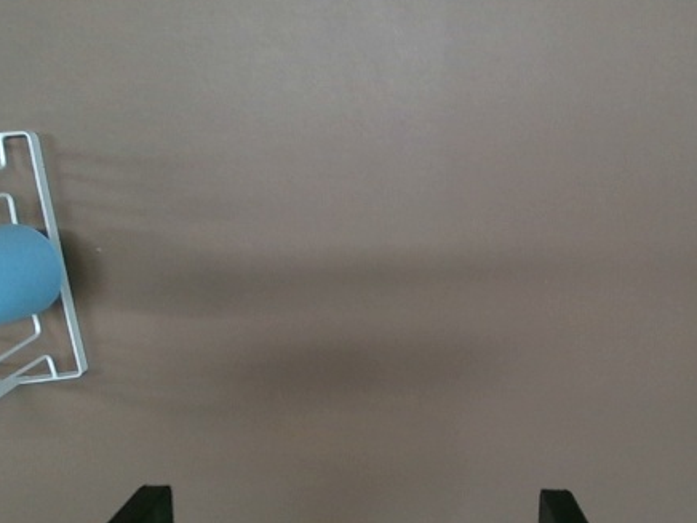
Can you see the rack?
yep
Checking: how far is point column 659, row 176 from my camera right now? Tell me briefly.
0.550 m.
